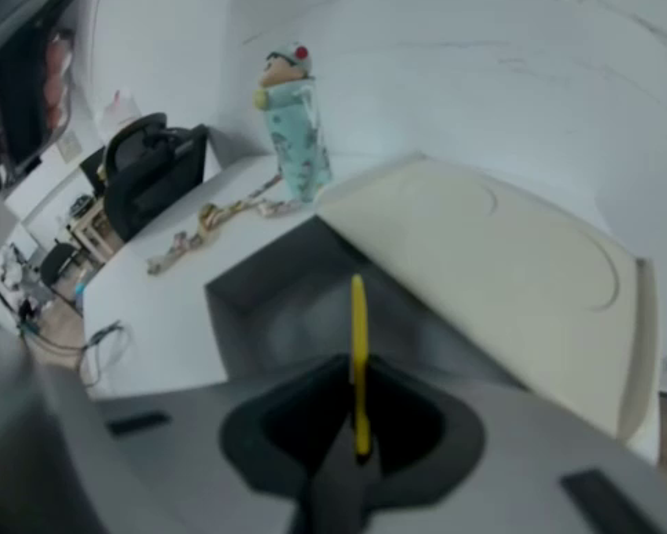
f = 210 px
1. In this picture, how far from the camera is pixel (394, 211)? (Unit: centimetres) Format: JSON
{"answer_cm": 14.5}
2. What's the spatial distance between the box near (272, 301) and pixel (347, 192)? (Unit: centimetres) Format: JSON
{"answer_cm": 11.8}
3. Guess how far pixel (182, 169) is from the lens. (Unit: centimetres) Format: JSON
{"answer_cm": 59.4}
4. Please report the distance between the lens and the box near (272, 301). (Unit: centimetres) Format: JSON
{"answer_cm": 18.5}
